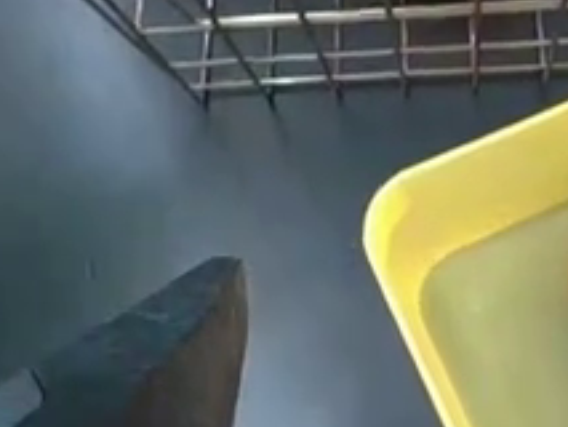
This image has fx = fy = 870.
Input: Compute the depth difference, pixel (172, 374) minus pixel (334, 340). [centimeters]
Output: -20.8 centimeters
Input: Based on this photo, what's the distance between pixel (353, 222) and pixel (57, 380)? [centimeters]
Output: 23.1 centimeters
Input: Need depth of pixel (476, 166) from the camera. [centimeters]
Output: 24.0 centimeters
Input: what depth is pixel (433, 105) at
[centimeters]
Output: 31.3 centimeters
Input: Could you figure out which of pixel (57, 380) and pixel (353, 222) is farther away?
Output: pixel (353, 222)
